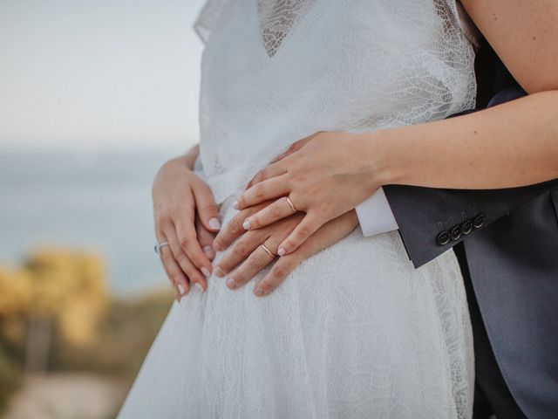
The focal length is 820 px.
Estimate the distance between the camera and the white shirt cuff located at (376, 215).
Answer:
0.942 m.
